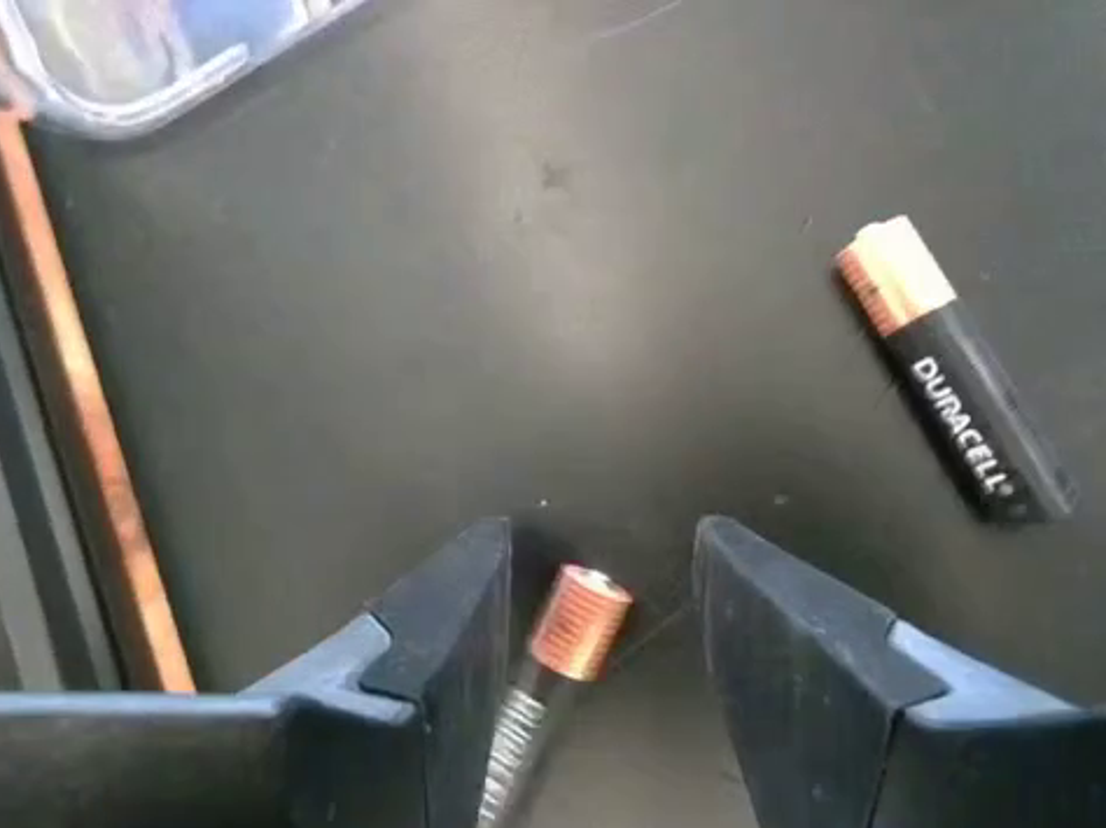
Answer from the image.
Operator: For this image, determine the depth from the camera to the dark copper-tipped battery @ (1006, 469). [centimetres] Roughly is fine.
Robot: 10 cm
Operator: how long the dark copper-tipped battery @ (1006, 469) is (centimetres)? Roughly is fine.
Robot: 4 cm
